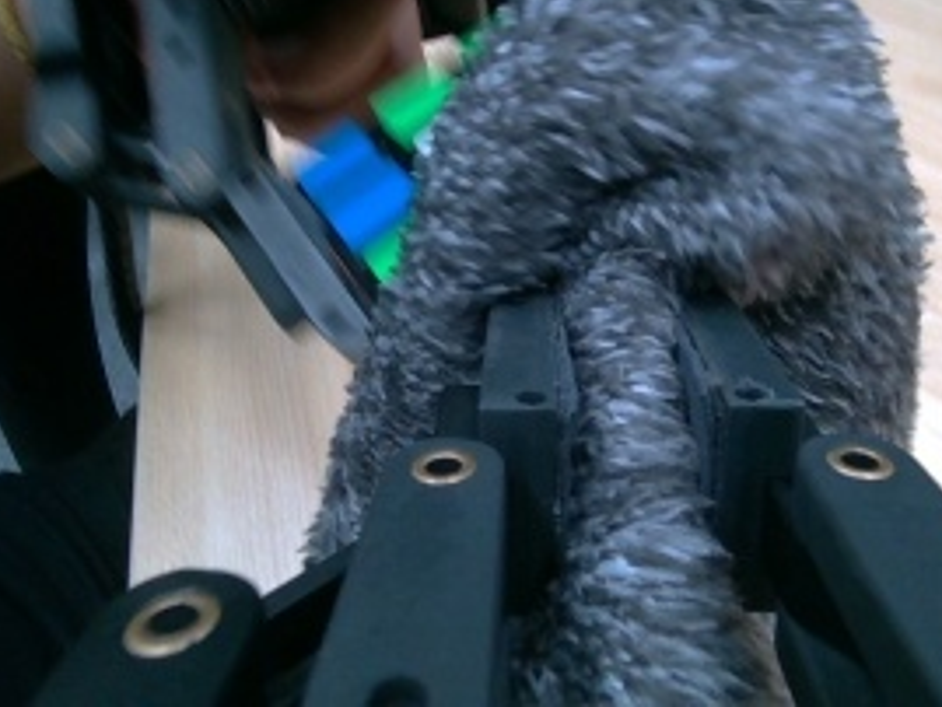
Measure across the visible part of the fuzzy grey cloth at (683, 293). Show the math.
Real span: about 7.0 cm
Edge pixels: (419, 211), (917, 367)
Span in the image = sqrt((917 - 419)^2 + (367 - 211)^2) = 522 px
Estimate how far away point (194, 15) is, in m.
0.130
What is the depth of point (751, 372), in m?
0.078
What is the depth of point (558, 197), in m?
0.090
